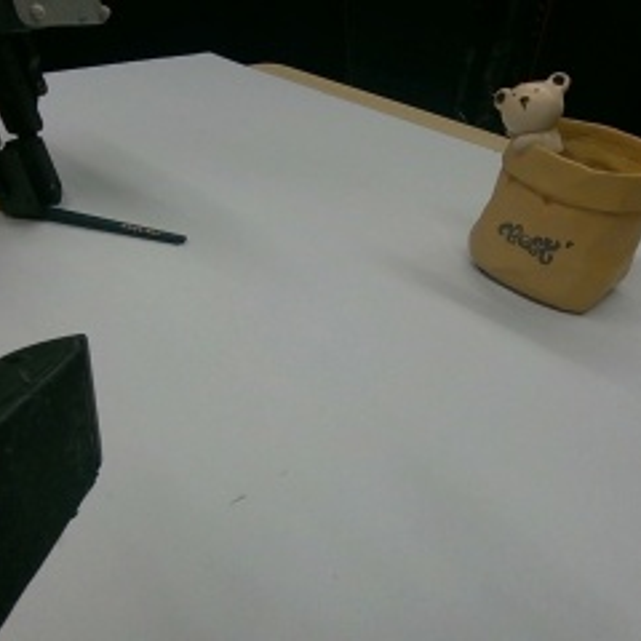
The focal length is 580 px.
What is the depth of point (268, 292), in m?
0.298
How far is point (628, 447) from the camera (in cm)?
22.7
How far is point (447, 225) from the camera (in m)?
0.373
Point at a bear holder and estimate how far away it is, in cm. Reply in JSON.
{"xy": [567, 212], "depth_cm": 27.1}
